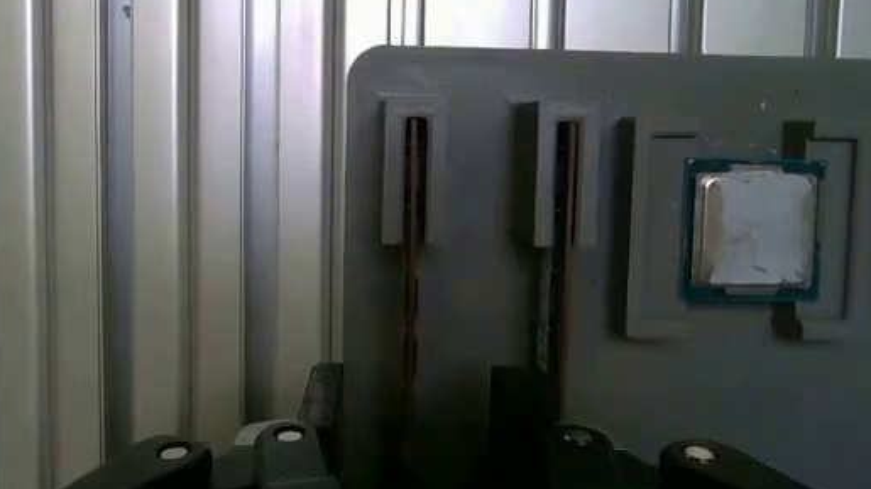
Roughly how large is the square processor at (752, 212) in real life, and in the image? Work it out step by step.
Actual size ≈ 3.6 cm
Edges: (751, 299), (754, 160)
Size in pixels = √((754 − 751)² + (299 − 160)²) = 139 px
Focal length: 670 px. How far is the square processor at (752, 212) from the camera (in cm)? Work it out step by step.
Distance from the camera = focal length × actual size / size in pixels = 670 × 3.6 / 139 = 17.4 cm
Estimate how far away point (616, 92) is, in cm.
17.6
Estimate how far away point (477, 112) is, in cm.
17.4
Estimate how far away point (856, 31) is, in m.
0.19
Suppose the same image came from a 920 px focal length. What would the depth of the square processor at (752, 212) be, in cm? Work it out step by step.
Distance from the camera = focal length × actual size / size in pixels = 920 × 3.6 / 139 = 23.8 cm
